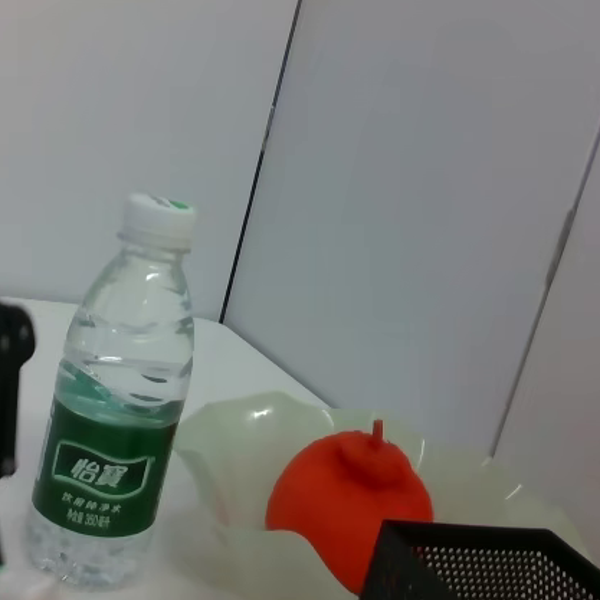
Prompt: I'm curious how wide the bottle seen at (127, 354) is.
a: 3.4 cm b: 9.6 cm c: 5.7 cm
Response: c

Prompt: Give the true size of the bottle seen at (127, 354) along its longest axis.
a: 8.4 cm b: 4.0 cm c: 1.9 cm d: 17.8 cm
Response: d

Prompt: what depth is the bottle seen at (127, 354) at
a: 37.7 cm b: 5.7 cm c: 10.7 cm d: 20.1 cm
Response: a

